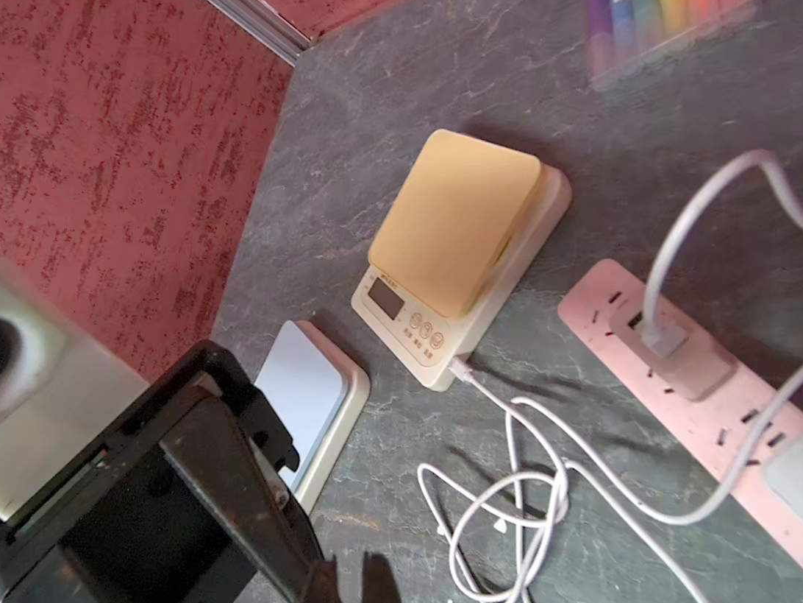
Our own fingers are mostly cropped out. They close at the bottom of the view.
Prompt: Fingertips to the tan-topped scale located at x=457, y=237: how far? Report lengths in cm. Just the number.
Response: 31.9

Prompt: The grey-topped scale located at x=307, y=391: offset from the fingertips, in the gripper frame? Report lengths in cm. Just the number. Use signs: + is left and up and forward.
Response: [3.0, -18.4, 32.4]

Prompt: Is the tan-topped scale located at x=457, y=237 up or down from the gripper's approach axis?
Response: down

